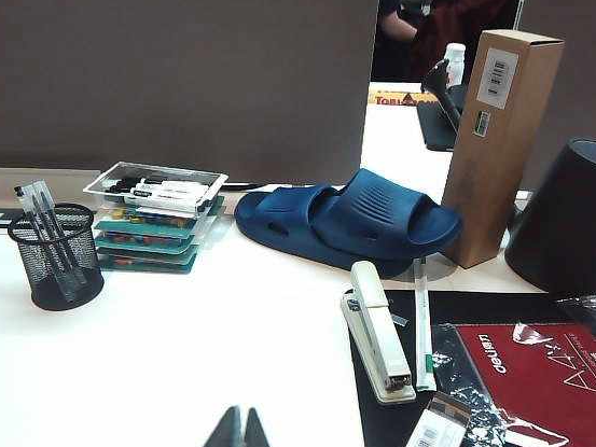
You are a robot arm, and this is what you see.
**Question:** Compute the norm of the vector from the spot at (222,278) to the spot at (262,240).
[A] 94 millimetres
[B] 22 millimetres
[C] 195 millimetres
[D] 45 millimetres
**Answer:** [A]

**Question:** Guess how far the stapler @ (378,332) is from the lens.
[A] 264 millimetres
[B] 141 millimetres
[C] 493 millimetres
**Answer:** [C]

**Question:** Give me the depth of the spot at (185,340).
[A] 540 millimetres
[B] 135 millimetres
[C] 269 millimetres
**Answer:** [A]

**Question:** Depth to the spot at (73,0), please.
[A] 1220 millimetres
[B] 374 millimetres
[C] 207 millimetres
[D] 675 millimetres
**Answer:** [D]

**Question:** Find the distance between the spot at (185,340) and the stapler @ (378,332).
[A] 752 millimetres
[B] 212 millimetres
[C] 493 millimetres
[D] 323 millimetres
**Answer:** [B]

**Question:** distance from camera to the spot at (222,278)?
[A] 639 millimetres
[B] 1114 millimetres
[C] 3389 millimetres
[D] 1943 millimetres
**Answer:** [A]

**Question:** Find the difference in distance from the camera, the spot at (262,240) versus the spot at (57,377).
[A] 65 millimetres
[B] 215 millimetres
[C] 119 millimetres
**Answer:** [B]

